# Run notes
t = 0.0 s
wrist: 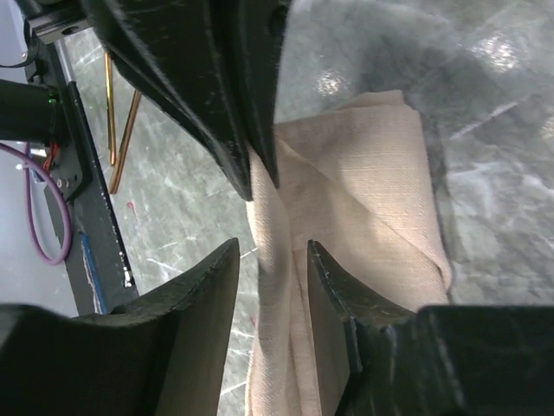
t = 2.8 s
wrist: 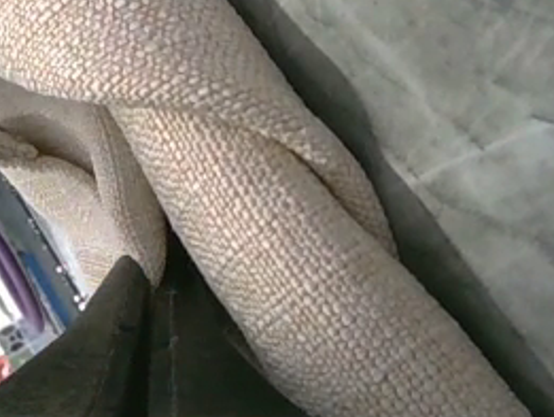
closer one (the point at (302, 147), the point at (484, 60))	point at (484, 60)
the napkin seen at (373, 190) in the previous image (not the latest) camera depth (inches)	5.9
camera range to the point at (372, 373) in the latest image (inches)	3.2
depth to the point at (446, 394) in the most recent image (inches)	3.2
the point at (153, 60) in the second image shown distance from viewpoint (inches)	3.4
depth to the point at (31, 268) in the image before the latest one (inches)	18.3
